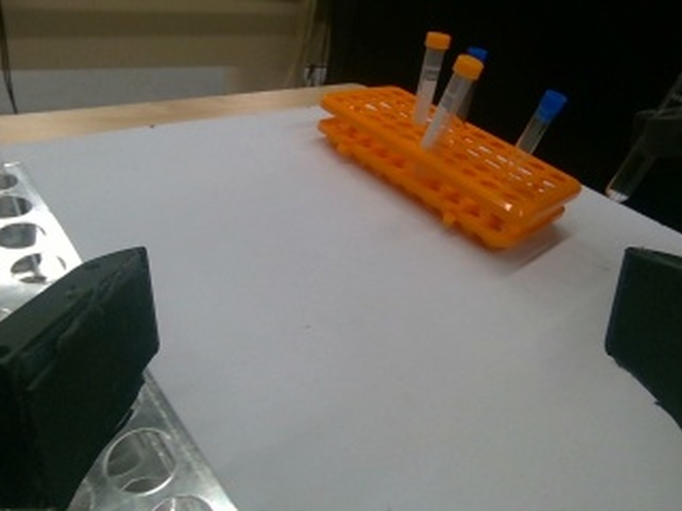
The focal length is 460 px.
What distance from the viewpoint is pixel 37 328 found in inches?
2.37

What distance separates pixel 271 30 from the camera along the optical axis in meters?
1.742

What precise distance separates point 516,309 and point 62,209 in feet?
1.089

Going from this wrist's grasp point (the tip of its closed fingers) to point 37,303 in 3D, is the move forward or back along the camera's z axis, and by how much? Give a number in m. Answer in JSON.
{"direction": "back", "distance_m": 0.044}

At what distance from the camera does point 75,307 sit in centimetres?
6.6

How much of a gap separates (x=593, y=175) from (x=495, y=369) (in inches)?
37.64

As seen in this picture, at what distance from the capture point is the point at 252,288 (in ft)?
0.979

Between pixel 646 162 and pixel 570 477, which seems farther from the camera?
pixel 646 162

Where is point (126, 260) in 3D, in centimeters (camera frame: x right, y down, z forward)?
(-3.8, 0.1, 8.0)

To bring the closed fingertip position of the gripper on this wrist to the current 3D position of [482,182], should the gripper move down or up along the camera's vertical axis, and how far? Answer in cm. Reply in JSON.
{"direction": "up", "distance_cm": 6.4}

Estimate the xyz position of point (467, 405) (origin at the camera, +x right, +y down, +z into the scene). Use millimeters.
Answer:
(71, 85, 262)

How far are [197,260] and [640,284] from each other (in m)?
0.269

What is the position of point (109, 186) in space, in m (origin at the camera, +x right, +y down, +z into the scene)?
(-0.180, -0.054, 0.355)

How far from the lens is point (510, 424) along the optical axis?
0.258 metres

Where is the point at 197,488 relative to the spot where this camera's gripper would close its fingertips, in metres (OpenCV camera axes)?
(-0.048, 0.063, 0.015)

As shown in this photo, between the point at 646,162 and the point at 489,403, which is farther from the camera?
the point at 646,162

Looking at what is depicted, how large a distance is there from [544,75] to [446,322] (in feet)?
3.308

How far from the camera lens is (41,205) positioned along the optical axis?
0.206 metres

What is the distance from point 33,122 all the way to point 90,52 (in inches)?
46.68

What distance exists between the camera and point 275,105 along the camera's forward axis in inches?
23.81

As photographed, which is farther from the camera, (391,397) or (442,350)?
(442,350)

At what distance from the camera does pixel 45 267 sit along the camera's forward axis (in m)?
0.177

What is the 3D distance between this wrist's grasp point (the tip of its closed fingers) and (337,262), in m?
0.227

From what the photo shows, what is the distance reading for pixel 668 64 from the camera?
2.985 ft

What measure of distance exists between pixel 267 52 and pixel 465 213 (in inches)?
64.10

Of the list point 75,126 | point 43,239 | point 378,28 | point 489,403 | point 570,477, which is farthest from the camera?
point 378,28

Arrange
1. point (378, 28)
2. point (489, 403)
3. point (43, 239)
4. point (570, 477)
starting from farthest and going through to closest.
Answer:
point (378, 28) > point (489, 403) > point (570, 477) > point (43, 239)
